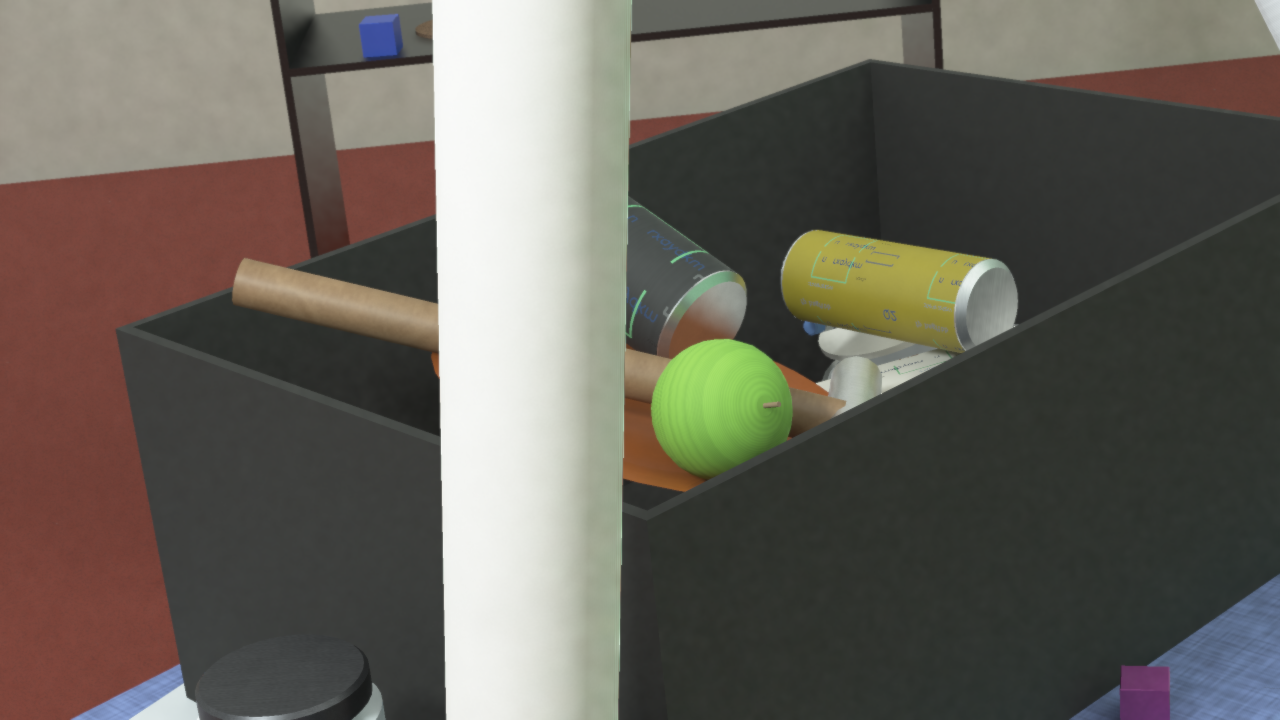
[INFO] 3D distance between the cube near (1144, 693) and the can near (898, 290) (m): 0.25
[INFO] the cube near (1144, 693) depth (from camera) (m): 1.12
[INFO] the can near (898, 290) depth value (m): 1.23
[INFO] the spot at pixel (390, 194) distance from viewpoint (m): 4.27
